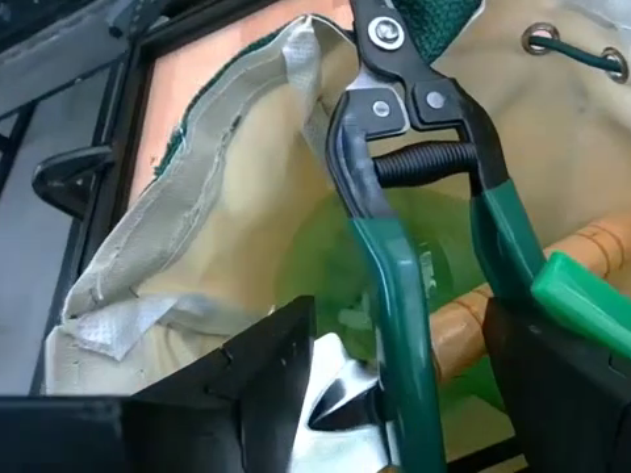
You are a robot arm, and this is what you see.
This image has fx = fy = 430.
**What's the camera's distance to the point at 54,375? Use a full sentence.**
From the look of it, the point at 54,375 is 10.1cm from the camera.

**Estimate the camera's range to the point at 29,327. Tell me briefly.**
The camera depth at the point at 29,327 is 170.0cm.

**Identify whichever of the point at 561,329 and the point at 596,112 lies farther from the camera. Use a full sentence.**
Checking the point at 561,329 against the point at 596,112, the farther from the camera turns out to be the point at 596,112.

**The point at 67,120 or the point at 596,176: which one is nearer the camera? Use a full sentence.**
The nearer to the camera, of the point at 67,120 and the point at 596,176, is the point at 596,176.

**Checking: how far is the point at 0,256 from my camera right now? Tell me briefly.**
The point at 0,256 is at a depth of 203.4cm.

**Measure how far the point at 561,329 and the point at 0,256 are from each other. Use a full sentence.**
A straight line from the point at 561,329 to the point at 0,256 would be 243.0cm long.

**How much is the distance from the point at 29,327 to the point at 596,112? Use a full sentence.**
The distance from the point at 29,327 to the point at 596,112 is 196.5cm.

